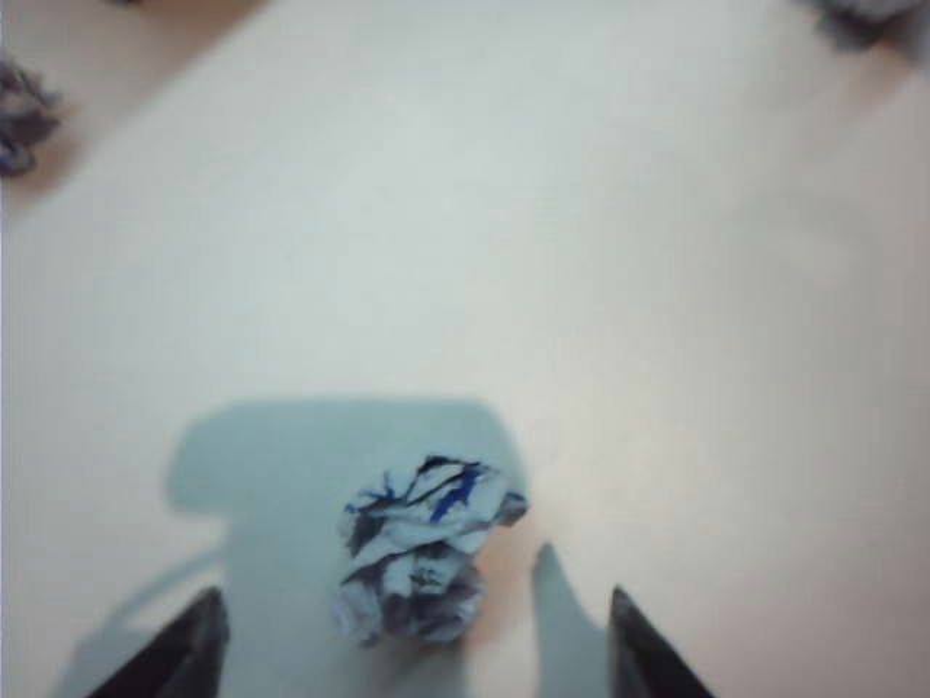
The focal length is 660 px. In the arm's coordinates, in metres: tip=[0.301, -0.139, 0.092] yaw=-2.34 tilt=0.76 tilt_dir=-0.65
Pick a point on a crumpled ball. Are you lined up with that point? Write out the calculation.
Crumpled ball: pixel (423, 550)
Going straight down, the gripper lands at: (448, 589)
Error right in the image ≈ -0.006 m
Error up in the image ≈ 0.007 m
Image right, in the arm's axes = (cos(yaw), sin(yaw)) = (cos(-2.34), sin(-2.34)) = (-0.696, -0.718)
Image up, in the arm's axes = (-sin(yaw), cos(yaw)) = (0.718, -0.696)
Move = error right × image right + error up × image up = -0.006 × (-0.696, -0.718) + 0.007 × (0.718, -0.696) = (0.009, -0.001) m
New position = tip + move = (0.301, -0.139) + (0.009, -0.001) = (0.310, -0.140) m
Distance to move = √(0.009² + (-0.001)²) = 0.009 m
Lined up (within 0.02 m)? 0.009 < 0.02, so yes
